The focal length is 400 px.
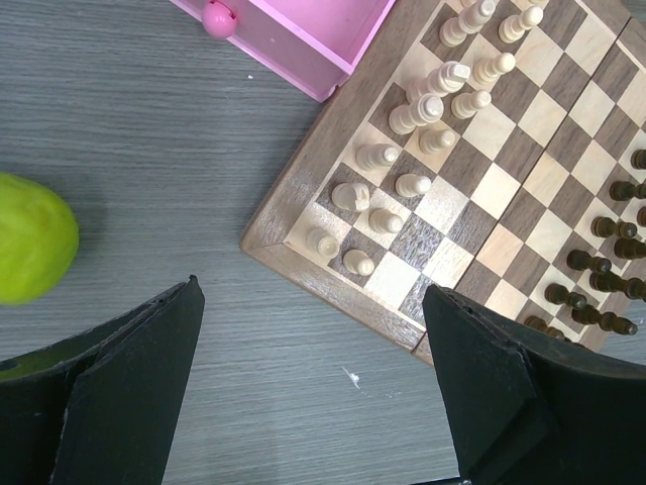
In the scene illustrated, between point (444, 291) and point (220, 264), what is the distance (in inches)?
6.95

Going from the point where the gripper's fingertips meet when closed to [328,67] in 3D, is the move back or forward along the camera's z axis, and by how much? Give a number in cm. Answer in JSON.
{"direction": "forward", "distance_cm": 5.4}

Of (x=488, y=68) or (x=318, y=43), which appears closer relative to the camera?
(x=318, y=43)

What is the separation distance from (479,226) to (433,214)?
37mm

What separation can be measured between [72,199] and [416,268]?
8.90 inches

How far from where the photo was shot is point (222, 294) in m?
0.273

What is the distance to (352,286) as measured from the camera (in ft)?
0.865

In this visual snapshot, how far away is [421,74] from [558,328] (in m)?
0.216

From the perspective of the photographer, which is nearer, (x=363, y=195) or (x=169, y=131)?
(x=363, y=195)

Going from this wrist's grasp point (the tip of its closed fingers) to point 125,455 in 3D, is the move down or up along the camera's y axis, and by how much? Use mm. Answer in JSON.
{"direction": "down", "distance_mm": 28}

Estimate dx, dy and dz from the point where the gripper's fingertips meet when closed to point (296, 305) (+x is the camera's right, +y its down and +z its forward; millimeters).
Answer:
(-17, 25, 135)

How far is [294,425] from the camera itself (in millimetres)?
298

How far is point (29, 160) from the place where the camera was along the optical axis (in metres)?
0.237

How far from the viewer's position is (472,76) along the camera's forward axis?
0.259m

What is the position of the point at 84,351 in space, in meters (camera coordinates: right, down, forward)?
(-0.049, 0.022, 0.080)

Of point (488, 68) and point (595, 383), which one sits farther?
point (488, 68)

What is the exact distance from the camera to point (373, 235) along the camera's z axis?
261 mm

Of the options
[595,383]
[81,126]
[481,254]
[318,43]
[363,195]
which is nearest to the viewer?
[595,383]

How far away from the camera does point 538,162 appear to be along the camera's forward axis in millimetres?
278

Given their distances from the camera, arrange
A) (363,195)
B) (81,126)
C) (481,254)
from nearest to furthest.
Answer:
(363,195), (81,126), (481,254)

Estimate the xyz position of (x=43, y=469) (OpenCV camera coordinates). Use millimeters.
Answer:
(-45, 36, 64)

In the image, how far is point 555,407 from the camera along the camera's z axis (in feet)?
0.233

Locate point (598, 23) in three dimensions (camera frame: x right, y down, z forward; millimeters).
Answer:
(191, -154, 273)

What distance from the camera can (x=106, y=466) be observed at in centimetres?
7.9

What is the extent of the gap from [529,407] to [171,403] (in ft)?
0.307

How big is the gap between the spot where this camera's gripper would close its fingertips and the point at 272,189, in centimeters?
11.8

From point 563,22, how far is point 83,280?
364 millimetres
